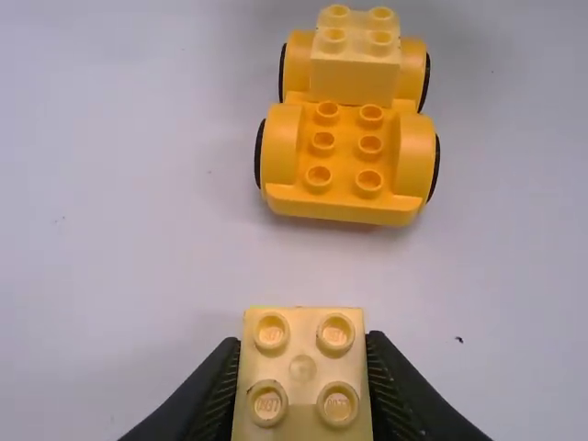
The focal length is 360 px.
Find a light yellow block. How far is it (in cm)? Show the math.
Pixel: (356, 64)
Edge pixels: (310, 52), (401, 58)
Size in the image = √((401 - 310)² + (58 - 52)²) = 91 px
Physical size ≈ 3.2 cm
Distance from the camera = focal length · physical size / size in the image = 360 · 3.2 / 91 = 12.7 cm
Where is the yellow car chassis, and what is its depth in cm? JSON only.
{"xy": [346, 205], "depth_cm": 11.4}
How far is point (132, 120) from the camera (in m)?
0.164
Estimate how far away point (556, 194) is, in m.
0.140
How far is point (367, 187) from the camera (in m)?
0.116
